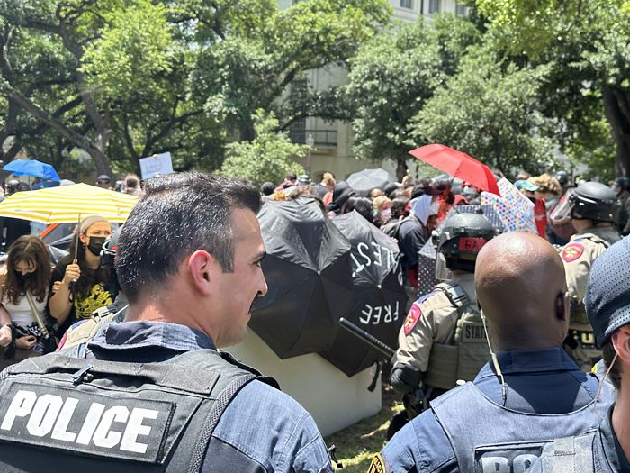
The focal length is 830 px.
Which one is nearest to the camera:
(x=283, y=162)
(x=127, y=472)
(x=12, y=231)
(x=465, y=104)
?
(x=127, y=472)

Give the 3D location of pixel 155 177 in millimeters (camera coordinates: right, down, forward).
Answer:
(-441, -162, 2346)

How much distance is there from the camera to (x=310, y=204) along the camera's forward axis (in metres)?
6.52

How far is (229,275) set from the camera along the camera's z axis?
80.5 inches

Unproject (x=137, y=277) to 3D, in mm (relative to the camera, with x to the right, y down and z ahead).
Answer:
(-428, 98, 2044)

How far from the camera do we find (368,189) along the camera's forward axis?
14.2m

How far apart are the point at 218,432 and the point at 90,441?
0.87 feet

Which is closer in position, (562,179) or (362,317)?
(362,317)

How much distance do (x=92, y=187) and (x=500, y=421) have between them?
698 centimetres

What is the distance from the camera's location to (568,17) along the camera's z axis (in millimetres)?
12531

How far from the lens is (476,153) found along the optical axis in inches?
974

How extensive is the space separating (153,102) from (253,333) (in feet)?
98.9

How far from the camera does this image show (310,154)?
4627cm

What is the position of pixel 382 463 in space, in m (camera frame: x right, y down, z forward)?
(0.19, 0.65, 2.36)

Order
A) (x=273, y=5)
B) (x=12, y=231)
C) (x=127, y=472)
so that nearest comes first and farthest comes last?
1. (x=127, y=472)
2. (x=12, y=231)
3. (x=273, y=5)

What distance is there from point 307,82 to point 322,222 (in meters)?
32.0

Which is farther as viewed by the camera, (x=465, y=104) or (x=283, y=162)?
(x=283, y=162)

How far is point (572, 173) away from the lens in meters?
31.5

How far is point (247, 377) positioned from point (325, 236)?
4581 mm

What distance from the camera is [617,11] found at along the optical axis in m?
11.9

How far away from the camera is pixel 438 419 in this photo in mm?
2392

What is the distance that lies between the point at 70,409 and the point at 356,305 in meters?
4.79

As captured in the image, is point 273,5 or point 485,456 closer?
point 485,456
